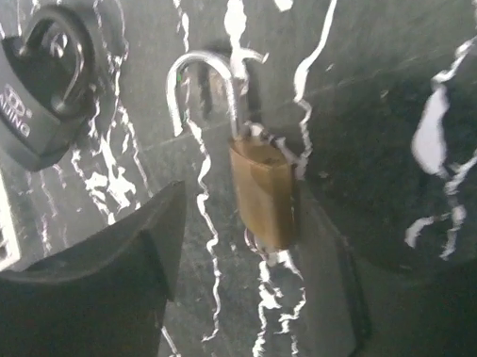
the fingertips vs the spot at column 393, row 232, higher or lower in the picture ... higher
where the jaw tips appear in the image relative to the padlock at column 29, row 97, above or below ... below
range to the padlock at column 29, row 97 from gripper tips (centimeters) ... 10.9
